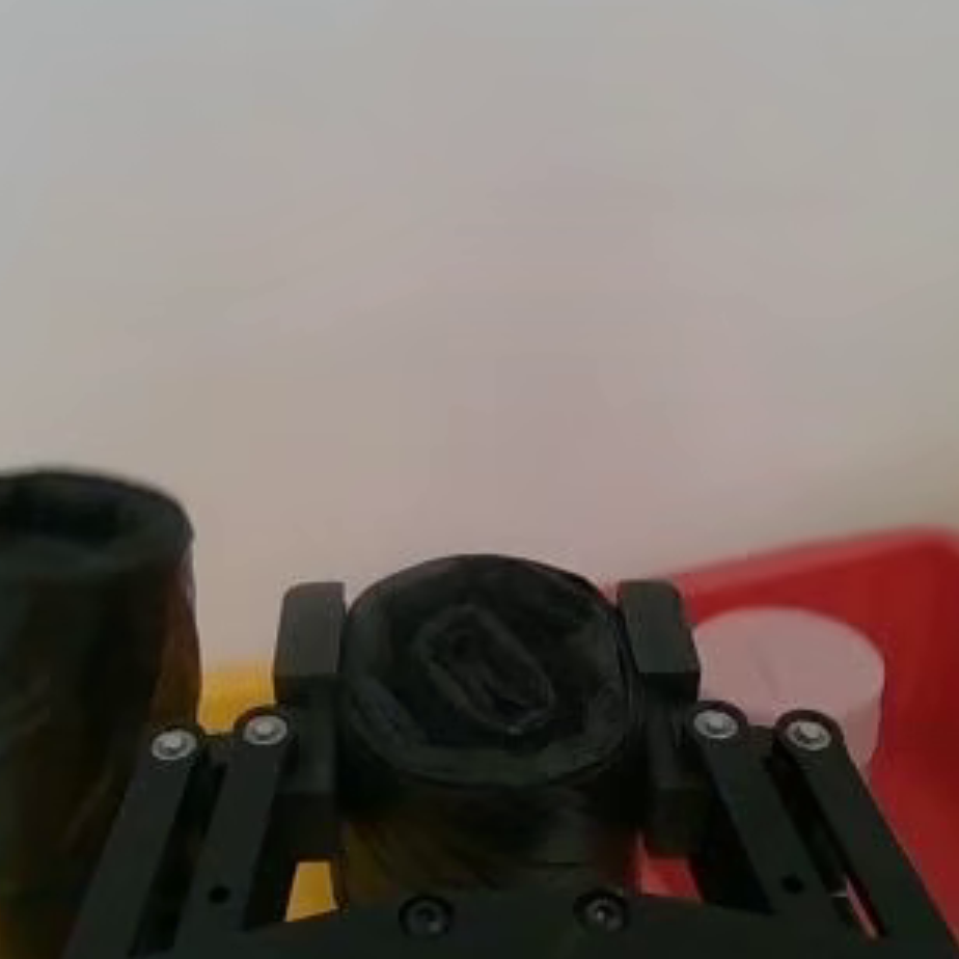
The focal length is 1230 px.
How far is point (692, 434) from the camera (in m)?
0.480
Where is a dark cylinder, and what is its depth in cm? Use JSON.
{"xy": [487, 695], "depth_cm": 16.3}
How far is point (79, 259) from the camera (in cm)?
36.3
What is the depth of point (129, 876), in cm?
14.1
